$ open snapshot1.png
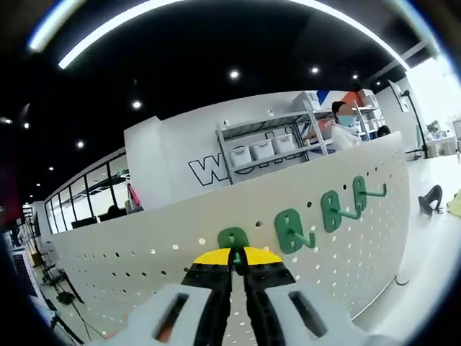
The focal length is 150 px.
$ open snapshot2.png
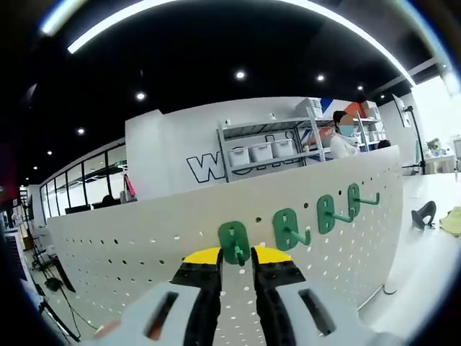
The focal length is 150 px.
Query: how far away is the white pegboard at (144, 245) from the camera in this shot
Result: 0.12 m
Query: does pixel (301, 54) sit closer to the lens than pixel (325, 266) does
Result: No
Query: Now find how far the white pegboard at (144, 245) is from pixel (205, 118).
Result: 2.71 m
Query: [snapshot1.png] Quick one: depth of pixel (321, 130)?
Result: 2.57 m
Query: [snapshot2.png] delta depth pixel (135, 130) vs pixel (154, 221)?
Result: 2.06 m
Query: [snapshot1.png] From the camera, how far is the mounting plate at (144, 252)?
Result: 0.11 m
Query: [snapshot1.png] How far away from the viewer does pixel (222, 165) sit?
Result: 2.56 m
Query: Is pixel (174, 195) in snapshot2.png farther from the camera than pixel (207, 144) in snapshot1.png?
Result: No
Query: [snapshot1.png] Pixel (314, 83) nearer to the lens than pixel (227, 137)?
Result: No
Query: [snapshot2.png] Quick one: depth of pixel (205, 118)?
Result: 2.56 m
